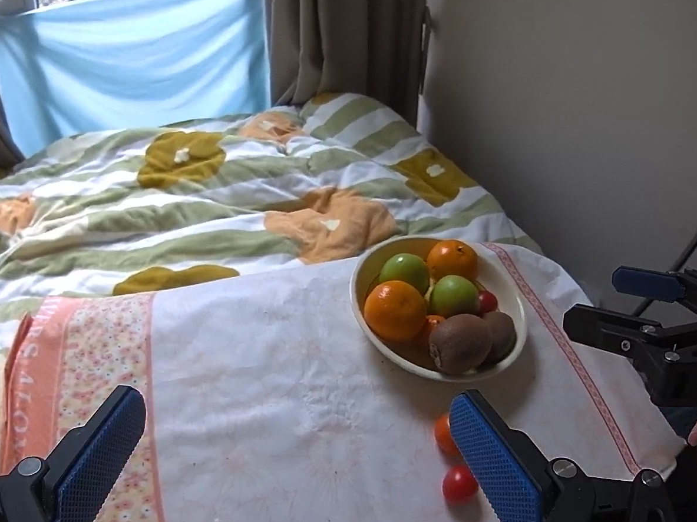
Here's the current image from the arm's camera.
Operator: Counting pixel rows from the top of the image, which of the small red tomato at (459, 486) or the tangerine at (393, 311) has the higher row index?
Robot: The small red tomato.
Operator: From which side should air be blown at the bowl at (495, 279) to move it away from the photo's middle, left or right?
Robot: Left.
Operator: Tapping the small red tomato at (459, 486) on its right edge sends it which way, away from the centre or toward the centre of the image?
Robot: Toward the centre.
